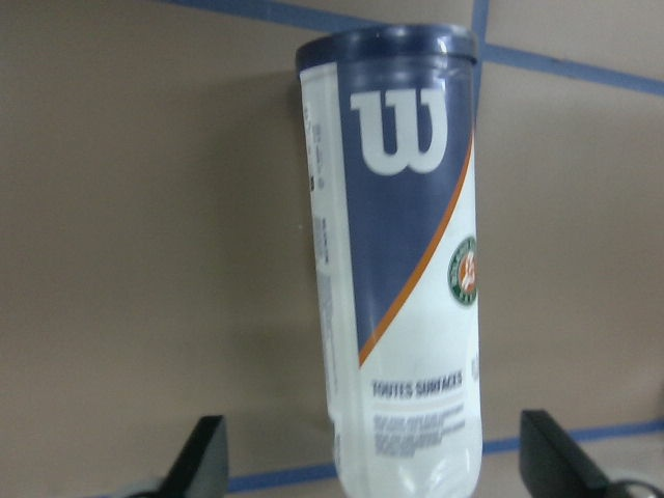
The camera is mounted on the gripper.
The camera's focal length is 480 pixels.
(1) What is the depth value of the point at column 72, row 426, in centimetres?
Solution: 22.0 cm
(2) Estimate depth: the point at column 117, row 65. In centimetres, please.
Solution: 20.5 cm
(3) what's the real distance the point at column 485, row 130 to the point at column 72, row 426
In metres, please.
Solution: 0.260 m
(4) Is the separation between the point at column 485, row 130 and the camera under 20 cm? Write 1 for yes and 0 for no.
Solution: 0
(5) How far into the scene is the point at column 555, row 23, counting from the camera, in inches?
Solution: 11.0 in
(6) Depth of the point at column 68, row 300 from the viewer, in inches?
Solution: 8.3 in
